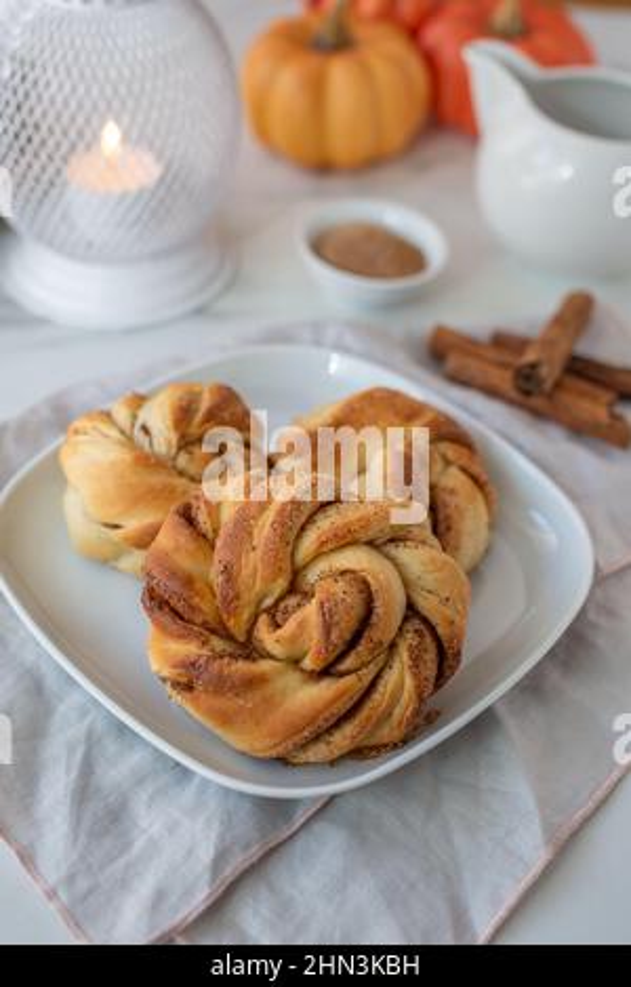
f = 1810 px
Measure the cinnamon stick at pixel 512,360 for me, longest side. Tell me briefly.
=> Somewhere around 7.9 centimeters.
I need the width of the small white bowl. Tell me briefly.
=> Around 6.4 centimeters, I'd say.
I need the width of the braided cinnamon bun at pixel 303,623. Tell me briefly.
=> About 10.0 centimeters, judging by the image.
Give me the depth of the cinnamon stick at pixel 512,360. Answer in a sentence.
=> It's roughly 72.5 centimeters from the lens.
How wide is the cinnamon stick at pixel 512,360, for grasping purposes? Tell me briefly.
=> Somewhere near 1.3 centimeters.
